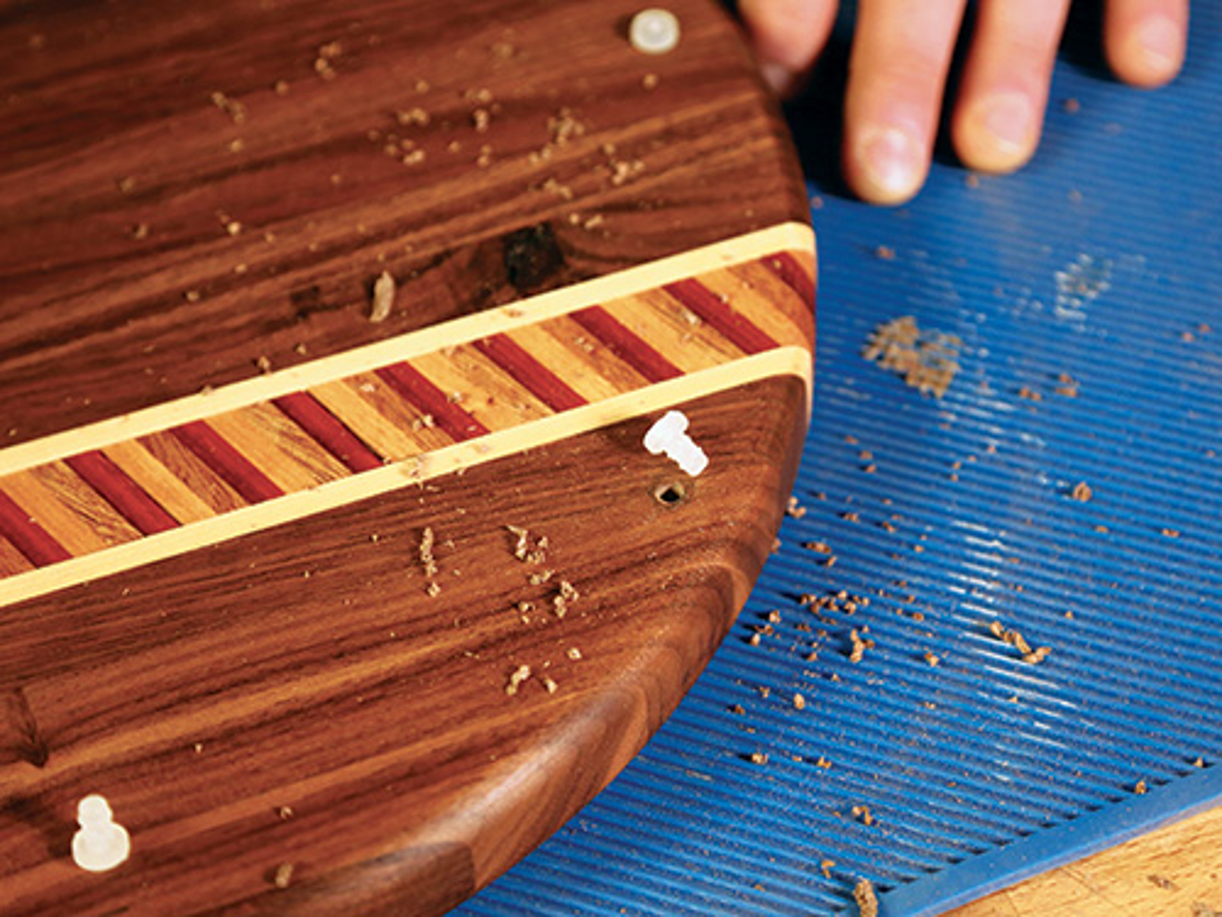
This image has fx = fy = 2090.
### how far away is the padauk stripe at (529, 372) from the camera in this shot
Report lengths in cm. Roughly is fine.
35cm

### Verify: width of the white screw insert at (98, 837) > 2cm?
No

